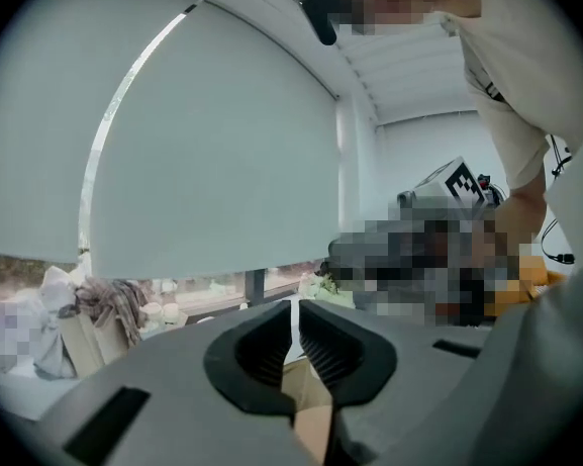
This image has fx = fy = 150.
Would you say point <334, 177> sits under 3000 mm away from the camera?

yes

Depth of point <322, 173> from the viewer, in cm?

127.2 cm

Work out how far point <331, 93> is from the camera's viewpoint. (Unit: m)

1.418 m

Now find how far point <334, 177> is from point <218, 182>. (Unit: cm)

112.5 cm

